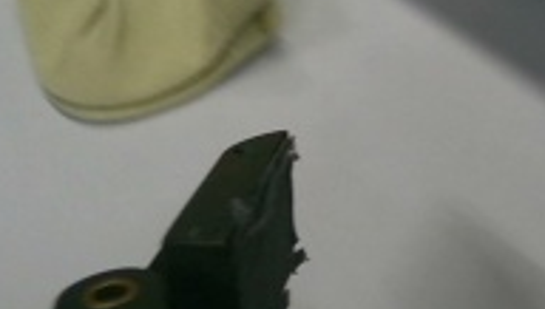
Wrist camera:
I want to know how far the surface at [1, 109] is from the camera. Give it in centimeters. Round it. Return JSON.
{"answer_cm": 18}
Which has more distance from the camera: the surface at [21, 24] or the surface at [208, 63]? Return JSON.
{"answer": "surface at [21, 24]"}
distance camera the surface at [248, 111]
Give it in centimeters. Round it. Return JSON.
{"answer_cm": 16}
